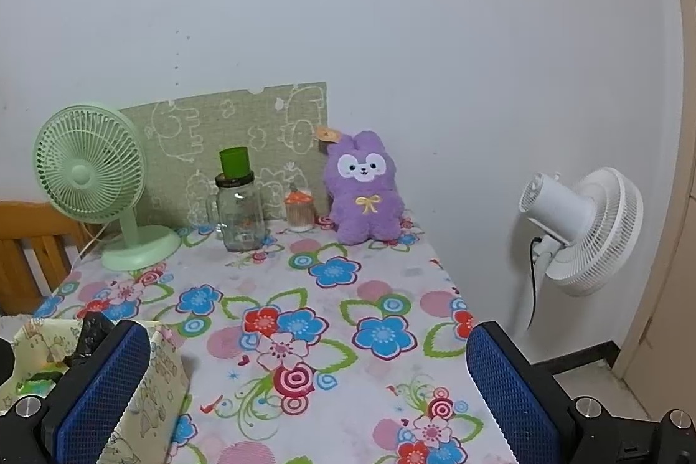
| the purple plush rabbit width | 11.8 centimetres |
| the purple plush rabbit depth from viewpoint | 68.4 centimetres |
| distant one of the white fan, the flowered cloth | the white fan |
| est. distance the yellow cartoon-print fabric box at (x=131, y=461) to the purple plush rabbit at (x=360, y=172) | 57.5 centimetres |
